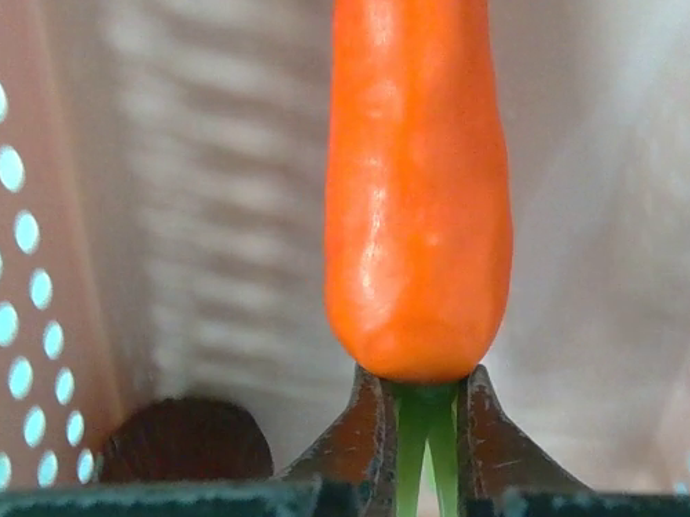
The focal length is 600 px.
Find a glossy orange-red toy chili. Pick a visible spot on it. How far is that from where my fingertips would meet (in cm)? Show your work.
Where the fingertips would meet: at (431, 371), depth ≈ 14.9 cm
Glossy orange-red toy chili: at (417, 177), depth ≈ 10.4 cm
Forward = object depth - fingertip depth = 10.4 - 14.9 = -4.5 cm
Right of the fingertips ≈ -0.2 cm
Down from the fingertips ≈ -3.9 cm
Total distance = √(forward² + right² + down²) = √((-4.5)² + (-0.2)² + (-3.9)²) = 6.0 cm
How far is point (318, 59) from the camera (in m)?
0.140
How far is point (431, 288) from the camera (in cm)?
10.9
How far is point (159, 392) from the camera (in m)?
0.180
